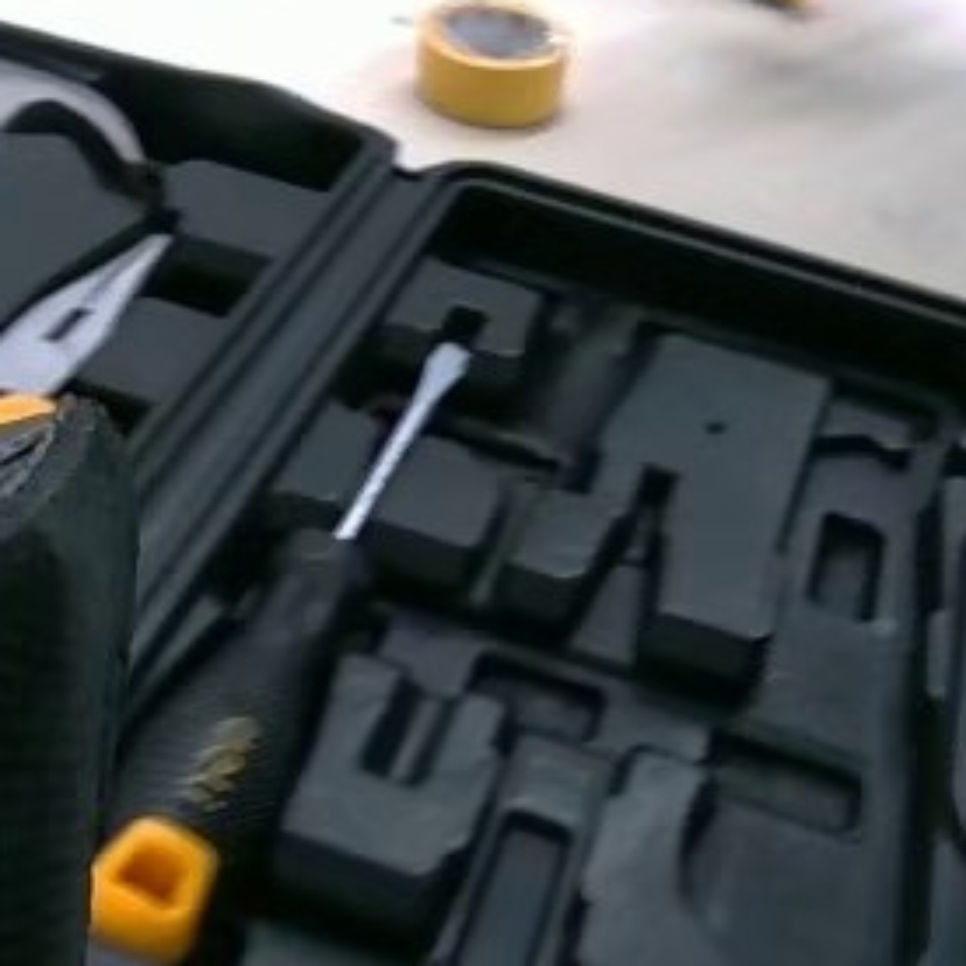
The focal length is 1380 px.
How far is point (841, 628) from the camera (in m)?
0.277
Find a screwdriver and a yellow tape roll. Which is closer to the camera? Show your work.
Screwdriver: pixel (211, 764), depth ≈ 21.3 cm
Yellow tape roll: pixel (491, 57), depth ≈ 41.2 cm
Compare the depths: 21.3 < 41.2
Answer: screwdriver
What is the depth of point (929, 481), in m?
0.317
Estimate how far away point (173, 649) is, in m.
0.233
